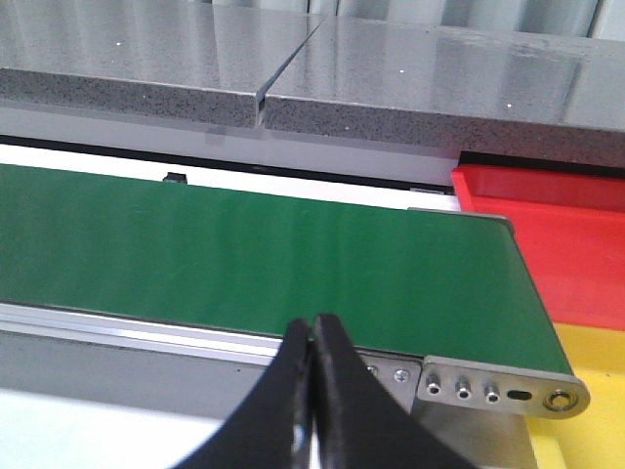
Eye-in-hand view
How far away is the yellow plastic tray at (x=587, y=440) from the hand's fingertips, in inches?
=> The distance from the fingertips to the yellow plastic tray at (x=587, y=440) is 9.8 inches.
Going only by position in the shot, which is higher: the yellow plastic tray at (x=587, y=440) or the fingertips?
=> In the shot, the fingertips appear higher than the yellow plastic tray at (x=587, y=440).
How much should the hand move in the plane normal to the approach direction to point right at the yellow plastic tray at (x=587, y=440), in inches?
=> The alignment correction needed for the yellow plastic tray at (x=587, y=440) in the gripper's frame is 6.2 inches to the right and 5.8 inches down.
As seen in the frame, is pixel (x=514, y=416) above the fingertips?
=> No.
